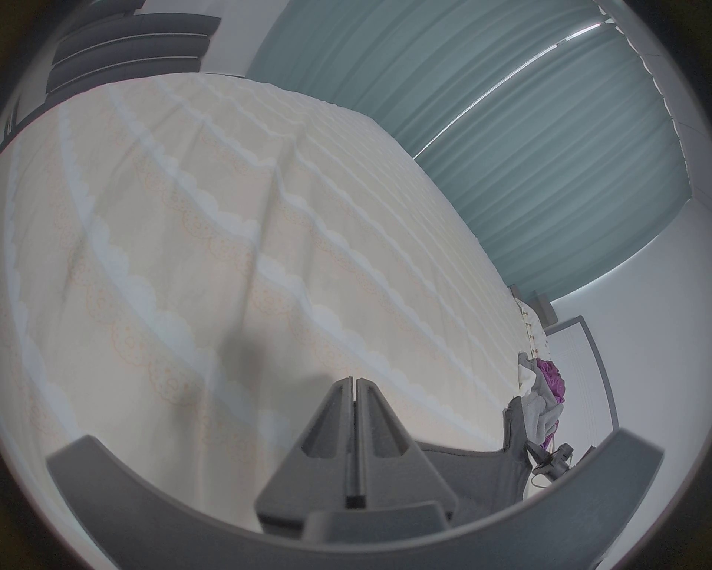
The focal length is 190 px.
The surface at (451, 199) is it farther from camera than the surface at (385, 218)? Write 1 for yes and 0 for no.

1

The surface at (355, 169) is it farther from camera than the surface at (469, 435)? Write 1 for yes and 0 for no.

1

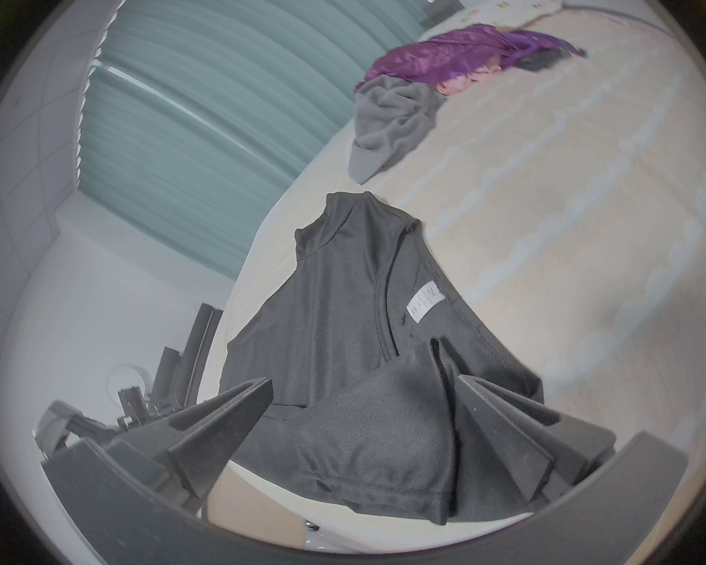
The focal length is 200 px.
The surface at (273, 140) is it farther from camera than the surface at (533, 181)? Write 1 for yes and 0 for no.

1

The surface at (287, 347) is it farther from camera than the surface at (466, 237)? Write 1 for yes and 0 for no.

1

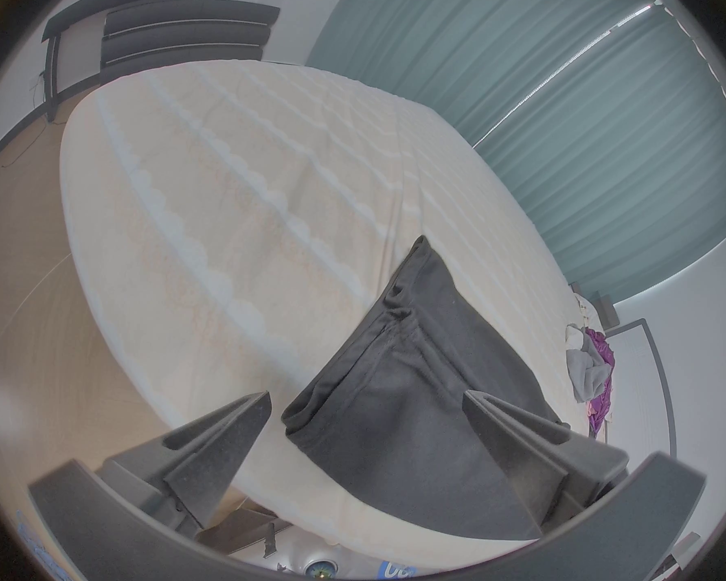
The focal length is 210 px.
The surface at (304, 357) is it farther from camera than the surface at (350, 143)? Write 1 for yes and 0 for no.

0

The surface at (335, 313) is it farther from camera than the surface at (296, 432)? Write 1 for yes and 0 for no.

1

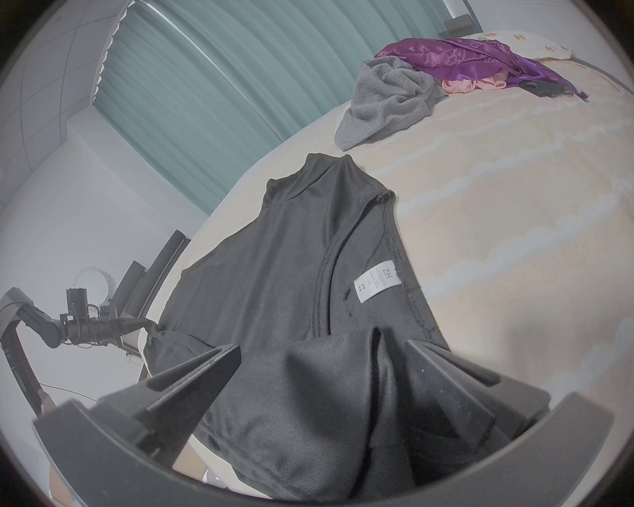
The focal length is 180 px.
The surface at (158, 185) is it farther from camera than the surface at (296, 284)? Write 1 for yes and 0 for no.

1

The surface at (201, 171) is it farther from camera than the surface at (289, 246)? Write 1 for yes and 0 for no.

1

